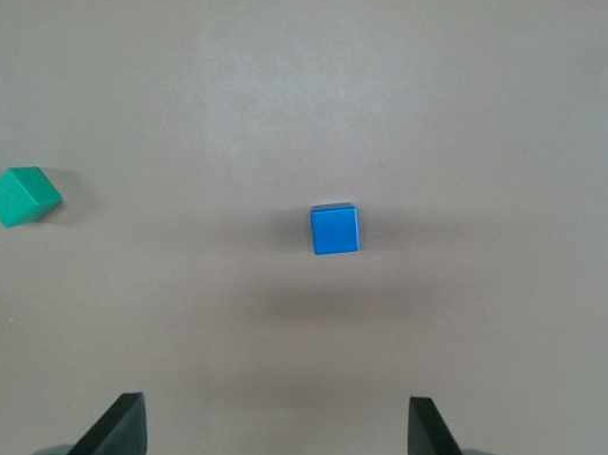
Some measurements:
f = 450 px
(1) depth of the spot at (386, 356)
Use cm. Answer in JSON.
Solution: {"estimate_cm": 56.6}
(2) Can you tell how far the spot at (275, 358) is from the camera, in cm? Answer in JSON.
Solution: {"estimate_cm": 57.0}
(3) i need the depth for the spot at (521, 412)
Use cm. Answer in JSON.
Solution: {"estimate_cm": 57.4}
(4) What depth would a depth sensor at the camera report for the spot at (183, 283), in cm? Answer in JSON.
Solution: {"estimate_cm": 55.6}
